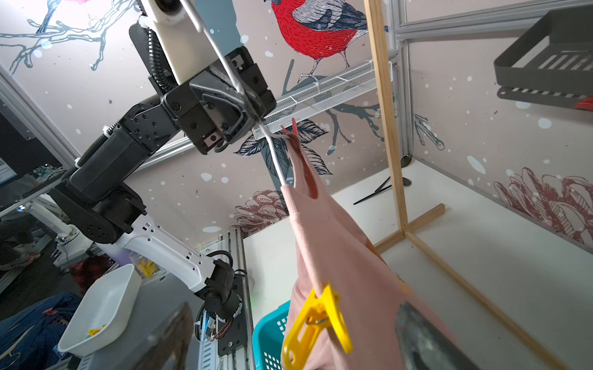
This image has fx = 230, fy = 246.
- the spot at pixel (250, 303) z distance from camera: 62.3 cm
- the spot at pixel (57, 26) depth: 50.5 cm
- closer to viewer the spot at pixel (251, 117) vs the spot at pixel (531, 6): the spot at pixel (251, 117)
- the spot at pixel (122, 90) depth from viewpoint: 59.0 cm
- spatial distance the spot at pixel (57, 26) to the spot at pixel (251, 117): 66.8 cm
